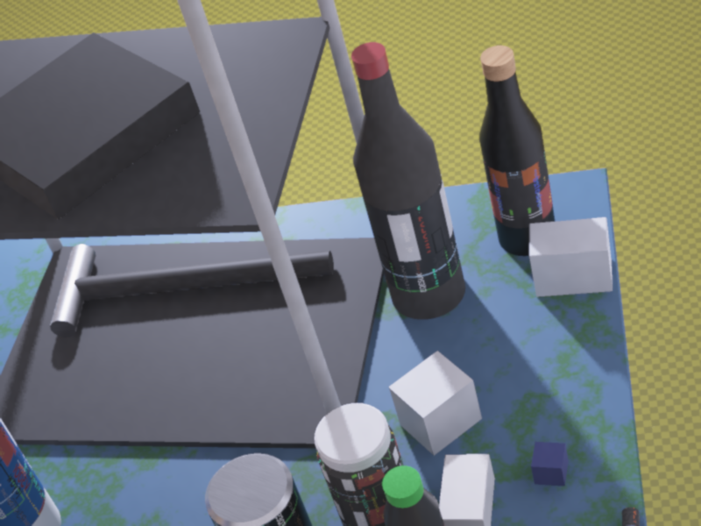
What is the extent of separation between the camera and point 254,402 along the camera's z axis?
1310mm

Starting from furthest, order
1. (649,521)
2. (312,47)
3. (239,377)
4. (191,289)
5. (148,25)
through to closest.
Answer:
1. (148,25)
2. (649,521)
3. (191,289)
4. (239,377)
5. (312,47)

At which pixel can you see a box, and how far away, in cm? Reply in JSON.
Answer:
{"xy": [570, 257], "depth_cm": 129.4}

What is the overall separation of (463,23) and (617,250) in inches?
28.28

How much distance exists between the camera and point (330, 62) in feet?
8.930

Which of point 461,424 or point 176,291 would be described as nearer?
point 461,424

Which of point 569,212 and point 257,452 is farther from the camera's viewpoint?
point 569,212

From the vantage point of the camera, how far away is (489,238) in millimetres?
1409

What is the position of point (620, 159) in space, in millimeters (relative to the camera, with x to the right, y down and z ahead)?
(464, -177, 2350)

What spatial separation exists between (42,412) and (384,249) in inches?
14.97

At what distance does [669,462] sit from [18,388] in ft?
3.109

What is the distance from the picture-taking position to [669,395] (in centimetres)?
198.3

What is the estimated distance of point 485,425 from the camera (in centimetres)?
124.3

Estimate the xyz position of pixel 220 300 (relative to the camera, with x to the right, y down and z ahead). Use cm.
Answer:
(-13.5, 3.9, 141.7)

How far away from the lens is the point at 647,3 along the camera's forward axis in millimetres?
2640

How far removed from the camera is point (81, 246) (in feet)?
4.864

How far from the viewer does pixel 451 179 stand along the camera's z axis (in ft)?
7.896

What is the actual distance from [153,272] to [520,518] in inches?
19.15
